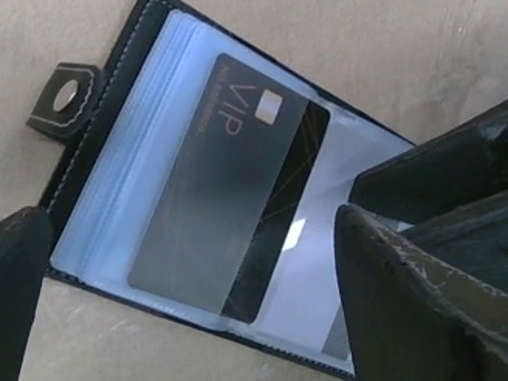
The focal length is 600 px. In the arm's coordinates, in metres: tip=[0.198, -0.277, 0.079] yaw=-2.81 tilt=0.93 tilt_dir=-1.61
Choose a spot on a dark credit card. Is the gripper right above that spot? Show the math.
Dark credit card: at (212, 240)
Where the gripper would land: (122, 195)
Gap right in the image ≈ 0.032 m
Gap up in the image ≈ -0.016 m
Image right, in the arm's axes = (cos(yaw), sin(yaw)) = (cos(-2.81), sin(-2.81)) = (-0.946, -0.326)
Image up, in the arm's axes = (-sin(yaw), cos(yaw)) = (0.326, -0.946)
Move = gap right × image right + gap up × image up = 0.032 × (-0.946, -0.326) + (-0.016) × (0.326, -0.946) = (-0.035, 0.005) m
Goal = tip + move = (0.198, -0.277) + (-0.035, 0.005) = (0.163, -0.272) m
Length of the move = √((-0.035)² + 0.005²) = 0.035 m
Lined up (within 0.02 m)? 0.035 ≥ 0.02, so no
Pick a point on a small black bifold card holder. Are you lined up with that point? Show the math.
Small black bifold card holder: at (206, 171)
Where the gripper would land: (122, 195)
Gap right in the image ≈ 0.030 m
Gap up in the image ≈ 0.008 m
Image right, in the arm's axes = (cos(yaw), sin(yaw)) = (cos(-2.81), sin(-2.81)) = (-0.946, -0.326)
Image up, in the arm's axes = (-sin(yaw), cos(yaw)) = (0.326, -0.946)
Move = gap right × image right + gap up × image up = 0.030 × (-0.946, -0.326) + 0.008 × (0.326, -0.946) = (-0.026, -0.017) m
Goal = tip + move = (0.198, -0.277) + (-0.026, -0.017) = (0.172, -0.294) m
Length of the move = √((-0.026)² + (-0.017)²) = 0.031 m
Lined up (within 0.02 m)? 0.031 ≥ 0.02, so no
